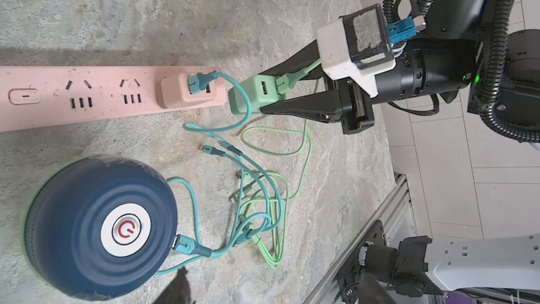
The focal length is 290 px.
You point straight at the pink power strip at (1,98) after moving 19.4 cm to the left and 0.6 cm up.
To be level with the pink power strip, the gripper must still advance 12.9 cm.
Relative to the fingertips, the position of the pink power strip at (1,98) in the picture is higher.
